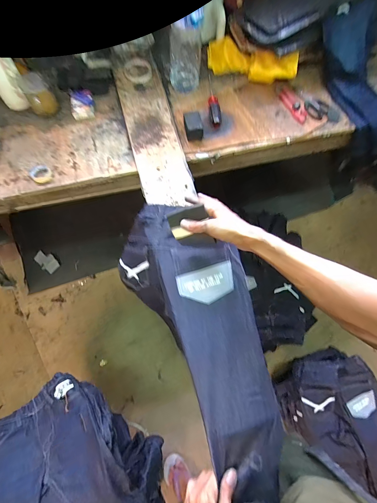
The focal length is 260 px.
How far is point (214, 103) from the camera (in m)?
0.76
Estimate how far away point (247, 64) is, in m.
0.78
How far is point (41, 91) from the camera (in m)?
0.69
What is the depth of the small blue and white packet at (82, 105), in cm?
75.9
